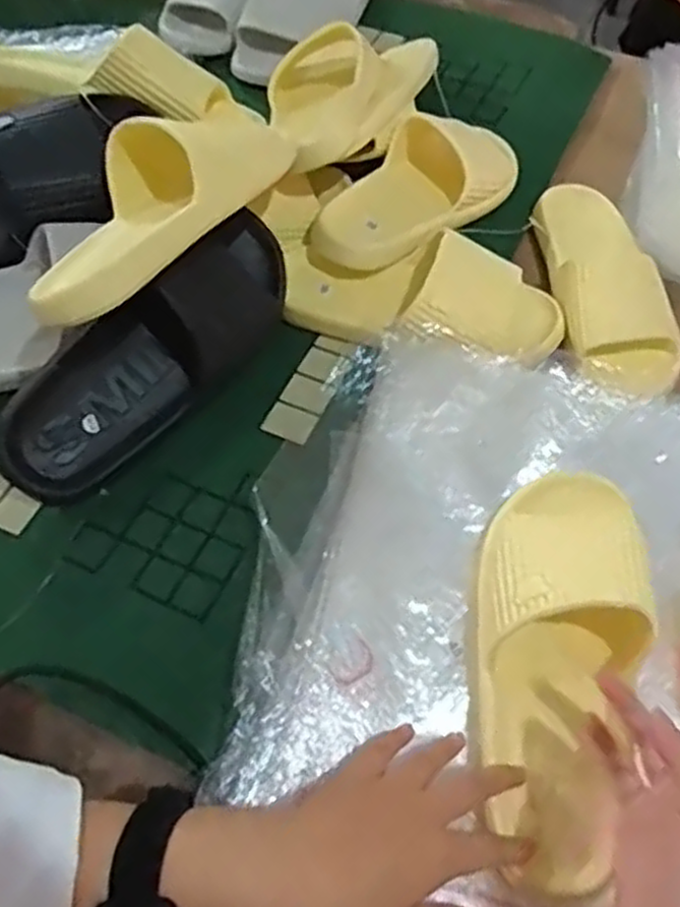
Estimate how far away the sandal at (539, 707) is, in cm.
47.1
